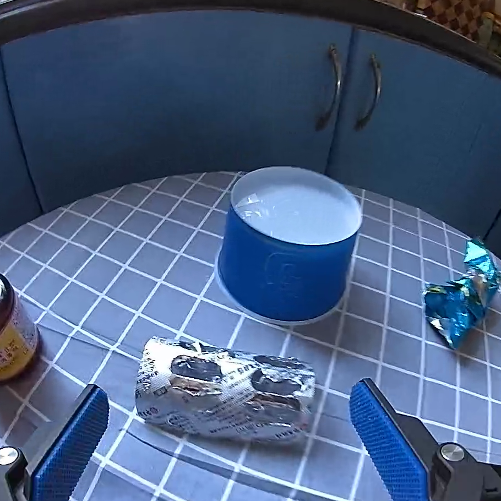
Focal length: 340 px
Q: Treated as a south-up map, would the blue wrapper lie to the south of the silver foil blister pack?
A. no
B. yes
A: B. yes
Q: Is it true or false that the silver foil blister pack lies on the side of the blue wrapper opposite the left?
A. false
B. true
A: A. false
Q: If something struck the blue wrapper on its left as seen in the photo, would the blue wrapper move toward the edge or the middle of the frame?
A. the middle
B. the edge
A: B. the edge
Q: Suppose the image is mirrored top-to-bottom; is the blue wrapper then positioned lower in it than the silver foil blister pack?
A. yes
B. no
A: A. yes
